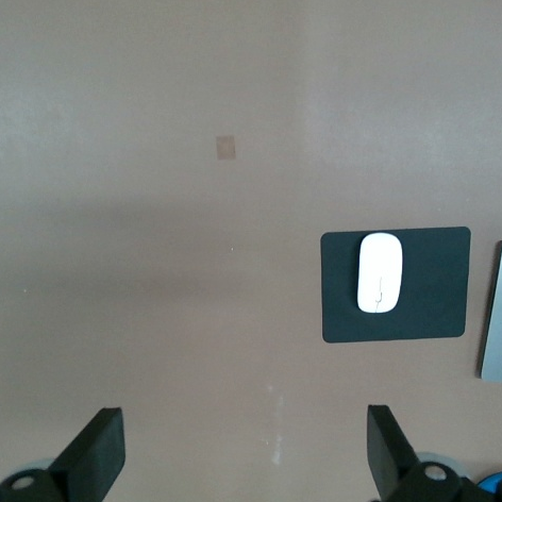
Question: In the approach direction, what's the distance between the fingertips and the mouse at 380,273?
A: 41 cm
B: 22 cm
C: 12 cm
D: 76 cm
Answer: A: 41 cm

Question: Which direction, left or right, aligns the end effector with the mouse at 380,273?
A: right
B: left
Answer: A: right

